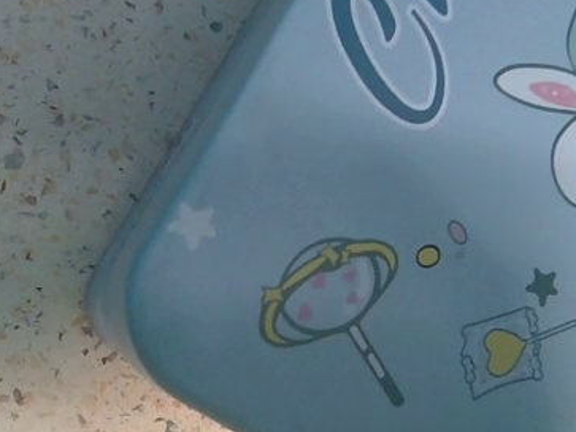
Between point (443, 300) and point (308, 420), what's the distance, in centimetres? Approx. 2.9 centimetres
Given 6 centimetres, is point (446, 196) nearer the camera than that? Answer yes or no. No
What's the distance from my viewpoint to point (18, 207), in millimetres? Approx. 138 millimetres
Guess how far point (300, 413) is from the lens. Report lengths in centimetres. Approx. 8.8 centimetres
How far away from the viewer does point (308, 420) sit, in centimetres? Approx. 8.8 centimetres
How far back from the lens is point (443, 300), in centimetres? Approx. 9.9 centimetres
